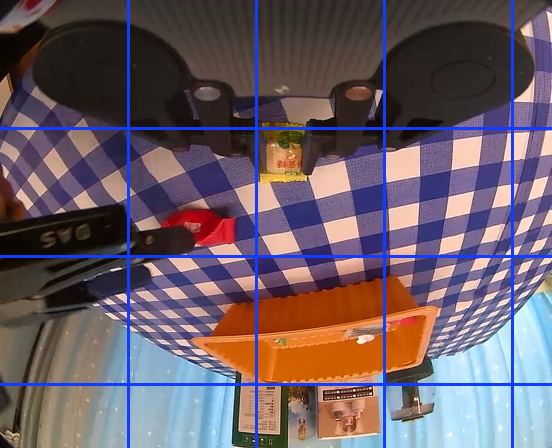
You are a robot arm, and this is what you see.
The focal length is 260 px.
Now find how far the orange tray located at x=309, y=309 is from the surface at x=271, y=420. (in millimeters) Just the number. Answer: 322
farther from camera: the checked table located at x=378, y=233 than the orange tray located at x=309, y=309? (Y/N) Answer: N.
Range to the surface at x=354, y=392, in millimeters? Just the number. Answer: 462
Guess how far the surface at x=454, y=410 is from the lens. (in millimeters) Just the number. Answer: 574
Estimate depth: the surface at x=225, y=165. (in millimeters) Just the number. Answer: 176
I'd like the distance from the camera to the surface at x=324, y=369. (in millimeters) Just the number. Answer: 374
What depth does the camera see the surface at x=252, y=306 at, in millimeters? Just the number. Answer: 306
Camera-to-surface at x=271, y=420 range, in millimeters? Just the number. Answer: 402
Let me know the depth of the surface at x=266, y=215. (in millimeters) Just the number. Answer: 210
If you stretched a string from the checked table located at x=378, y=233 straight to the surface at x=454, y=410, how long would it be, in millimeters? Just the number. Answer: 880
